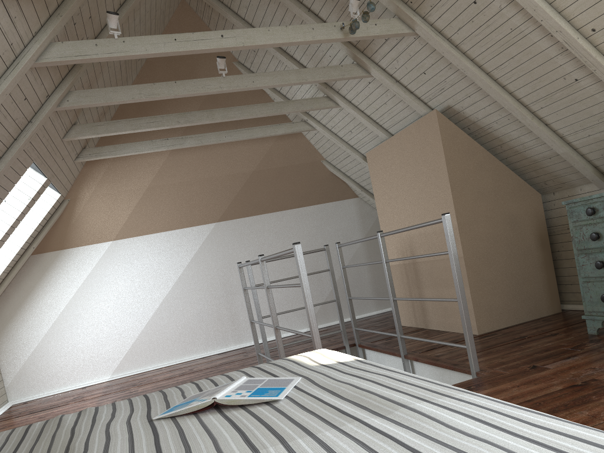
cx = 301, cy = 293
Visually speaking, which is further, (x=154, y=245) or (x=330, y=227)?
(x=330, y=227)

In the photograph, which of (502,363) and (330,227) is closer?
(502,363)

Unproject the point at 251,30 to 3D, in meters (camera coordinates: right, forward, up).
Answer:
(-0.26, 2.67, 1.35)

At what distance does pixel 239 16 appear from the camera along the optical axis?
379 cm

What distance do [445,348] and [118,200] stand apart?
319cm

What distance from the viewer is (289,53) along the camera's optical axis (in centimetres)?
388

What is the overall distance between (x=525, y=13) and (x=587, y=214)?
3.45 feet

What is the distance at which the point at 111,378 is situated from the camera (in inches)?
194

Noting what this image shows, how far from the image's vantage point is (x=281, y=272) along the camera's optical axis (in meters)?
5.43

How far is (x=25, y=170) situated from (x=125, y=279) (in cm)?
184

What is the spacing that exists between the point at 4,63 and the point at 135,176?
96.0 inches

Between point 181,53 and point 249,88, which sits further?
point 249,88

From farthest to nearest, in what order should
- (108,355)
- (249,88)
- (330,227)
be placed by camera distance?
(330,227), (108,355), (249,88)

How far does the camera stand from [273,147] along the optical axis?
497cm

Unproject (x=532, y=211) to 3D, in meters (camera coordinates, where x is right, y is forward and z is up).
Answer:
(1.63, 3.66, 0.58)

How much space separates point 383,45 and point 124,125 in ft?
6.03

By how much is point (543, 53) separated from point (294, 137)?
2.69 meters

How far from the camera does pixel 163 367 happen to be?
504 centimetres

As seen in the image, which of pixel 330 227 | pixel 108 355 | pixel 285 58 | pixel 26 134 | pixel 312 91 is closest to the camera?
pixel 26 134

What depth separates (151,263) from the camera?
505 cm

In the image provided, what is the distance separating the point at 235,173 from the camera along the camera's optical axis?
4992 mm

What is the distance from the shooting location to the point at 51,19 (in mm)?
2336

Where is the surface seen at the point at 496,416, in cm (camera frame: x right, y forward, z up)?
(28, 75, -18)
